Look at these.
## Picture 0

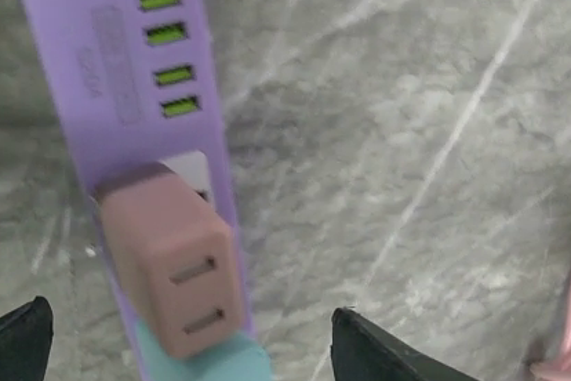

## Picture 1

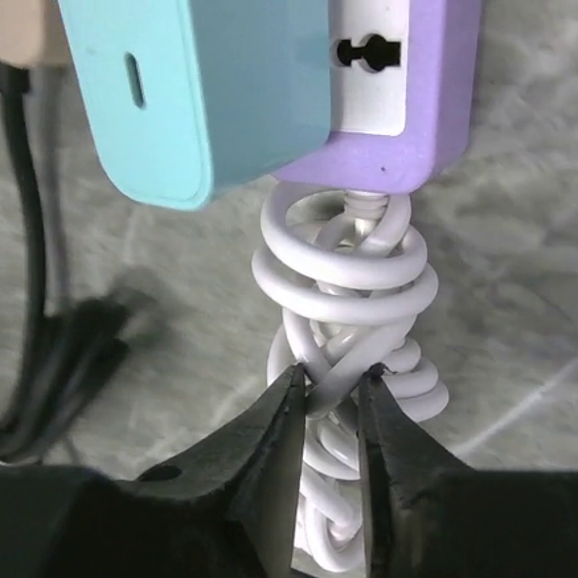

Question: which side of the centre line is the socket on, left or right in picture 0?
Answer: Left.

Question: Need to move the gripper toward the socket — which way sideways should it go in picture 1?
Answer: Right.

